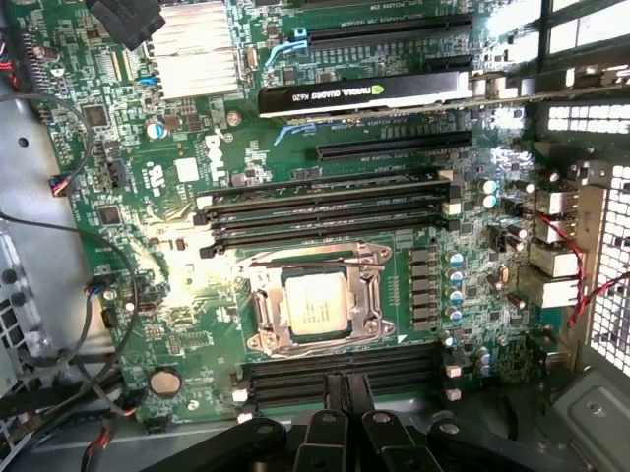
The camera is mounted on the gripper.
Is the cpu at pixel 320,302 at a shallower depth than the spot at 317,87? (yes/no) no
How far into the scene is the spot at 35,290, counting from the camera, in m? 0.272 m
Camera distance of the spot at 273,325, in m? 0.262 m
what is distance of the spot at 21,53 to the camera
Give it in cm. 20.8 cm
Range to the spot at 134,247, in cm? 24.8 cm
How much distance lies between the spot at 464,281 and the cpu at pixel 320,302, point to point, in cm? 10.0 cm
